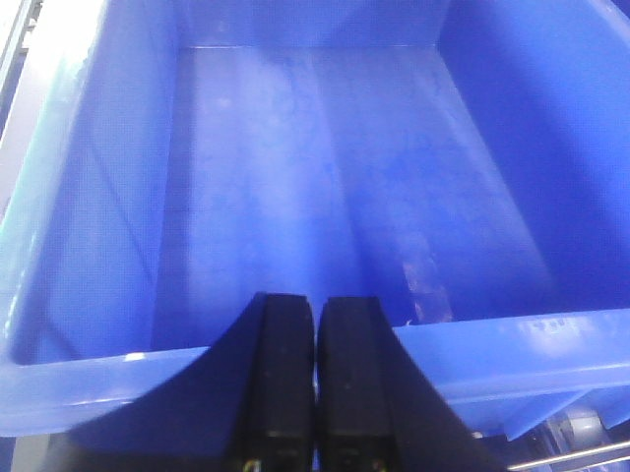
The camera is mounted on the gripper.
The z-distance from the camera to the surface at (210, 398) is 73 millimeters.
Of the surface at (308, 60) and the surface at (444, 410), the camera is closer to the surface at (444, 410).
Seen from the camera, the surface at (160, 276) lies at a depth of 363 millimeters.
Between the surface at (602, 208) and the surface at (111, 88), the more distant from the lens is the surface at (602, 208).
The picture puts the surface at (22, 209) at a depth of 194 millimeters.
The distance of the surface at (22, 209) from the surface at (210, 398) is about 158 millimeters.
